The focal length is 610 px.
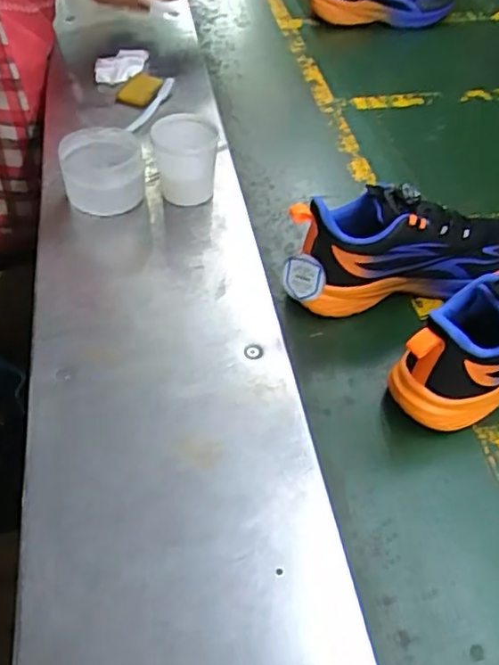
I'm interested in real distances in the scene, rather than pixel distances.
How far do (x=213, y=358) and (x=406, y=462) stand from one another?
19.9cm

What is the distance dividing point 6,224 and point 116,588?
2.513ft

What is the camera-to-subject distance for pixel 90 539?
46.0cm

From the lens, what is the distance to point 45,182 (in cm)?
76.8

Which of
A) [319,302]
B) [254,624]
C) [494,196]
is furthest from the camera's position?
[494,196]

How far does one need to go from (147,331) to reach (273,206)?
26.3cm

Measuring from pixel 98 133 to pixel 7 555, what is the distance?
0.49 meters

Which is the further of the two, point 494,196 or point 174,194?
point 494,196

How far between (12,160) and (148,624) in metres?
0.77

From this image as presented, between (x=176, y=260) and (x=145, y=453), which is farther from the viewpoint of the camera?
(x=176, y=260)

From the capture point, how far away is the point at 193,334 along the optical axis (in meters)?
0.59

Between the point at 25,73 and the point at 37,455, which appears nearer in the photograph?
the point at 37,455

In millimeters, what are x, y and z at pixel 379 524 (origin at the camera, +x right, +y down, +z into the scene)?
(106, 157, 497)

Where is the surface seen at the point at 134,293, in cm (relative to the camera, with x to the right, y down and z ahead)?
(-11.7, -4.0, 63.4)

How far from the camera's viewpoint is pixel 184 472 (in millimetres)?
503

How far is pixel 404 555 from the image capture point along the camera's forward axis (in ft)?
1.58

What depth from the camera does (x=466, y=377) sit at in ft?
1.69

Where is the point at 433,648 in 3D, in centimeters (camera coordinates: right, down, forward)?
(13.3, 22.8, 43.6)

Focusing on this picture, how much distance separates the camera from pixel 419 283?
645mm

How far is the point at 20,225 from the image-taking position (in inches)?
41.08

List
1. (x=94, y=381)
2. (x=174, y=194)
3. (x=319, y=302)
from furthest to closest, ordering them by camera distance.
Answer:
(x=174, y=194)
(x=319, y=302)
(x=94, y=381)

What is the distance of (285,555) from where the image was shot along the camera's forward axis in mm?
457

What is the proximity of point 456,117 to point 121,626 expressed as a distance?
2.774 feet
